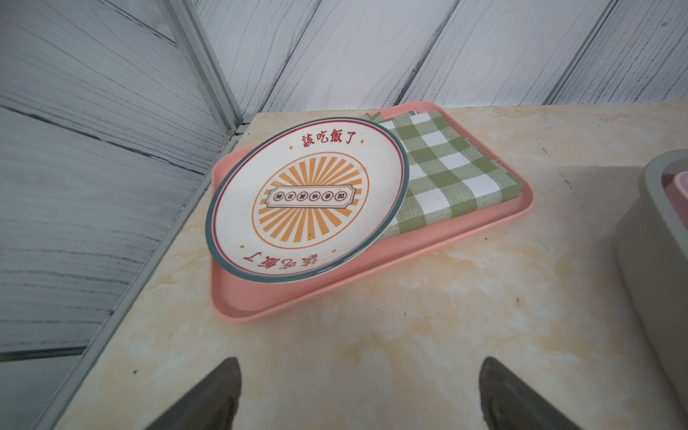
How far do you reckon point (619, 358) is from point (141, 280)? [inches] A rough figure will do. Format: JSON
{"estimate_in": 16}
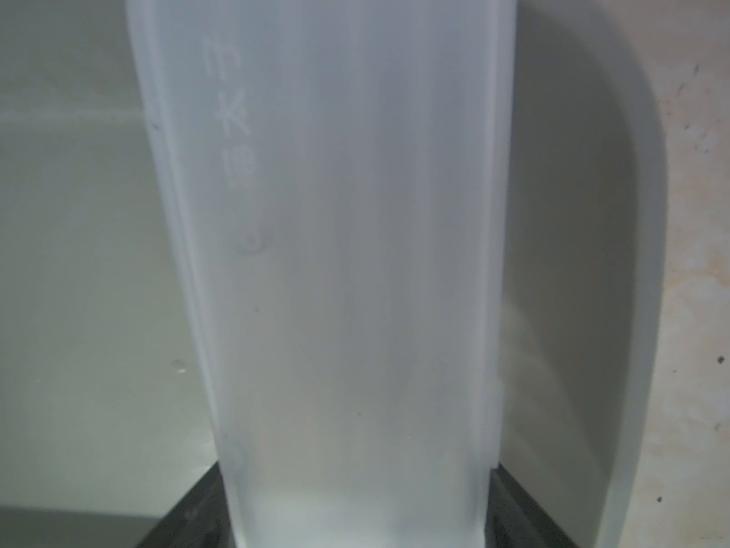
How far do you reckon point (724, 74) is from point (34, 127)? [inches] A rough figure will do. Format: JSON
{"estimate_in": 12}
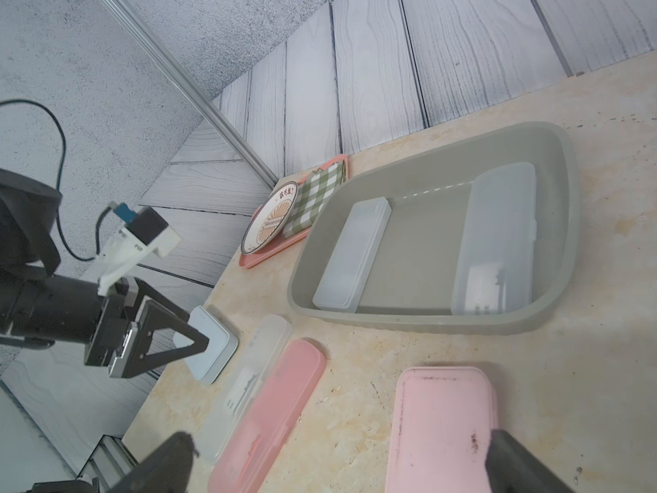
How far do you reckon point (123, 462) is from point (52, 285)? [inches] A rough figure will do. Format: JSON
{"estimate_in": 16}
